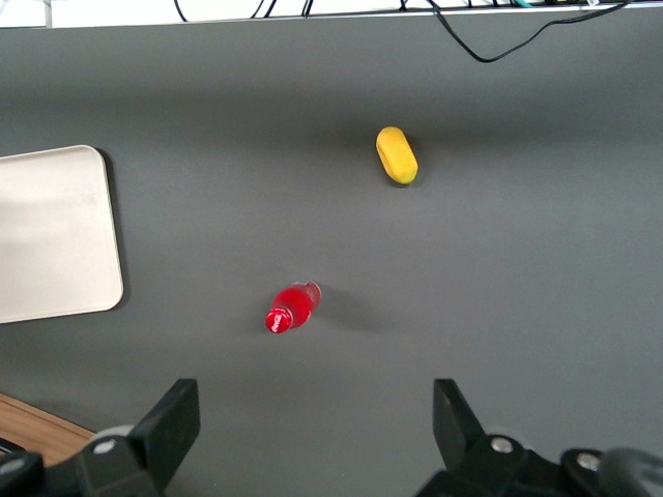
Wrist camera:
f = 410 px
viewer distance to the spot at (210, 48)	643 mm
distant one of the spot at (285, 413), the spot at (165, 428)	the spot at (285, 413)
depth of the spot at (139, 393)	685 mm
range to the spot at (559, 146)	606 mm
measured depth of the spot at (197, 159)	652 mm
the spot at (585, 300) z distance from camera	615 mm
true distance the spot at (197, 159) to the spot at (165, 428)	594 mm
